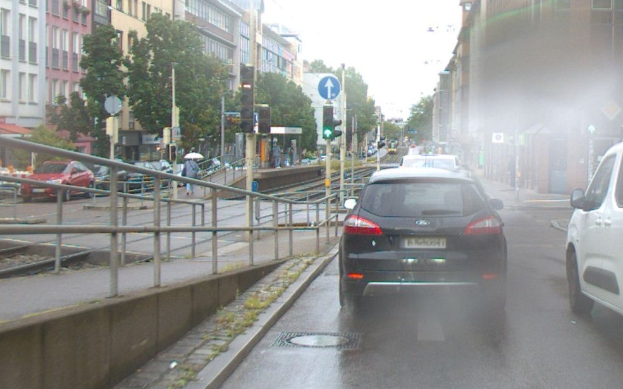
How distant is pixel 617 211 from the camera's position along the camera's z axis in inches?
356

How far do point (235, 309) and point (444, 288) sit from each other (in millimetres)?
2002

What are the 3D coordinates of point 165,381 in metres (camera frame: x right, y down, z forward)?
(-0.95, 1.17, 6.95)

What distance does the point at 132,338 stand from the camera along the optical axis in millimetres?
7031

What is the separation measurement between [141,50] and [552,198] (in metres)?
39.1

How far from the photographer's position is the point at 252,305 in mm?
10381

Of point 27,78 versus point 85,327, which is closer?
point 85,327

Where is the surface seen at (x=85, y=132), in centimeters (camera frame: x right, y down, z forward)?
(-1258, -333, 5917)

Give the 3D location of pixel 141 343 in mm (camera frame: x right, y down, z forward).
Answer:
(-1157, 981, 7276)

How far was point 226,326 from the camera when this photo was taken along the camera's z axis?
9.14 metres

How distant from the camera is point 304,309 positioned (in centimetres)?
1078

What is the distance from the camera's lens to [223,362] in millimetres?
7731

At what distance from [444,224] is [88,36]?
51495 mm

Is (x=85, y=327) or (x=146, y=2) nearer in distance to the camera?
(x=85, y=327)

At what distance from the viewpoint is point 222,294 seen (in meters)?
10.2

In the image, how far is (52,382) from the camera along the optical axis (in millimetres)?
5546

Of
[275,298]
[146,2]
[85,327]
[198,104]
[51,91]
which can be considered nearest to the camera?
[85,327]

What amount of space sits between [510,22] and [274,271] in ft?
166

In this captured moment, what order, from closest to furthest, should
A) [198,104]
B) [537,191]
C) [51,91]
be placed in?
[537,191] → [51,91] → [198,104]

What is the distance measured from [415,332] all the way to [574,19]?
122 feet

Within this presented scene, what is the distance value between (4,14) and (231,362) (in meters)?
49.3

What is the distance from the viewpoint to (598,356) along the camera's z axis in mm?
8081
